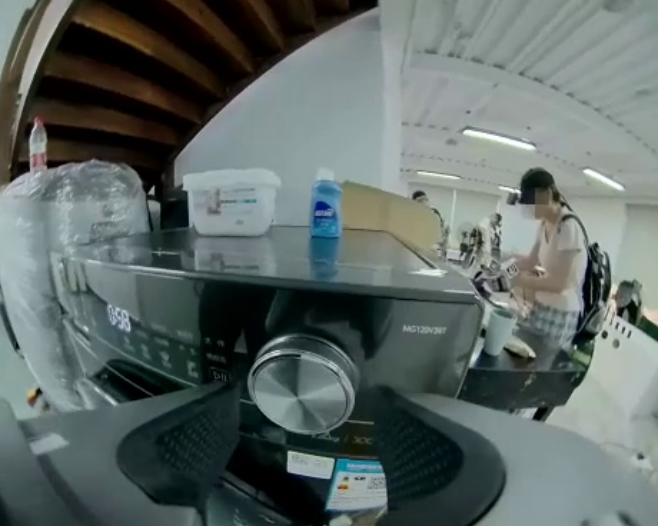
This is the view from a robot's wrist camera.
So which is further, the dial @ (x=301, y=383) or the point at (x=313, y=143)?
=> The point at (x=313, y=143) is the more distant one.
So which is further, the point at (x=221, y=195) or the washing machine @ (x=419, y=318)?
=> The point at (x=221, y=195) is the more distant one.
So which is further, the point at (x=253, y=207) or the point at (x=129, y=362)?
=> The point at (x=253, y=207) is the more distant one.
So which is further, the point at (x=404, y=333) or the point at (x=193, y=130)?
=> The point at (x=193, y=130) is the more distant one.
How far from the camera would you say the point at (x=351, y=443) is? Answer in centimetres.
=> It's about 12.7 centimetres away.
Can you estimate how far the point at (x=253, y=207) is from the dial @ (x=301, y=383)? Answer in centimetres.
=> Roughly 28.9 centimetres in a straight line.
